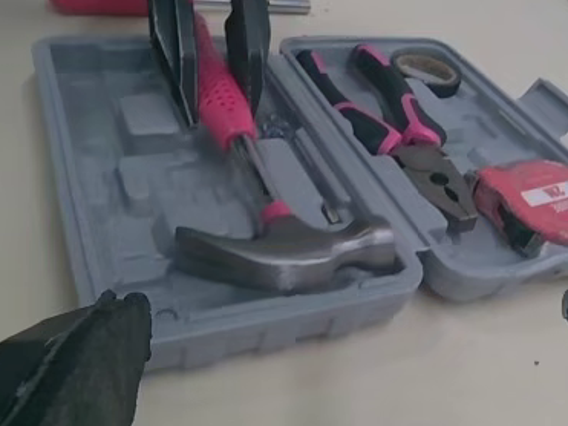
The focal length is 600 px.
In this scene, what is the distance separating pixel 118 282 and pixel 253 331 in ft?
0.163

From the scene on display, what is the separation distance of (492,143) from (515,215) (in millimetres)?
67

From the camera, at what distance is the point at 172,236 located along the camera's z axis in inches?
8.75

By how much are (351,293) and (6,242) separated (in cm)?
12.7

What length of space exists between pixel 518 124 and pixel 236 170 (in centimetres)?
16.7

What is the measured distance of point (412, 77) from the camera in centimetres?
36.0

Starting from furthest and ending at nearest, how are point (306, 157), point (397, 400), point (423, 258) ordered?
point (306, 157)
point (423, 258)
point (397, 400)

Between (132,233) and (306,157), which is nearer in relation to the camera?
(132,233)

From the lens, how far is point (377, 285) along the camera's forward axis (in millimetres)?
210

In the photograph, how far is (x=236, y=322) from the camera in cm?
18.8

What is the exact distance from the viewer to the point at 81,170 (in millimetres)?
246

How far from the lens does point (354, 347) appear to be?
0.213 meters

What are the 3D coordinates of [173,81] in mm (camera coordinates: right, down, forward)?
(-47, -56, 264)

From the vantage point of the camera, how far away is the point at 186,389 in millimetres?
189

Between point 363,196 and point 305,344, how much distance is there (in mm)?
70

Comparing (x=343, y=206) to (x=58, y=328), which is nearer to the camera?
(x=58, y=328)

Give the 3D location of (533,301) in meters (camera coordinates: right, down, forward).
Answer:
(0.104, 0.037, 0.243)

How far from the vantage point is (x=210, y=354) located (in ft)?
0.633

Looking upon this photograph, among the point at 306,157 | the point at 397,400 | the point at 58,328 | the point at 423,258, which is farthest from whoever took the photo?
the point at 306,157

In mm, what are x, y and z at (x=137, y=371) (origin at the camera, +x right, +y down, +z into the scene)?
(-23, 25, 94)

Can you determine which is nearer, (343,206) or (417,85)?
(343,206)

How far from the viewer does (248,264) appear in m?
0.204

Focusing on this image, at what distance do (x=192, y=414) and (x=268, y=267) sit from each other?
53 millimetres
